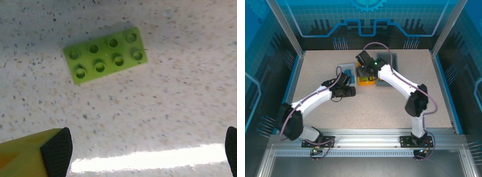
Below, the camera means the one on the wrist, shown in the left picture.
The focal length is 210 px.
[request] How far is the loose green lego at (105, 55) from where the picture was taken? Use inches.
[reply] Depth: 6.9 in.
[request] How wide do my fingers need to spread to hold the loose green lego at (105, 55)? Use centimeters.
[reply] 3.1 cm, roughly.
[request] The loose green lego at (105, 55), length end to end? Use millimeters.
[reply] It's about 63 mm long.
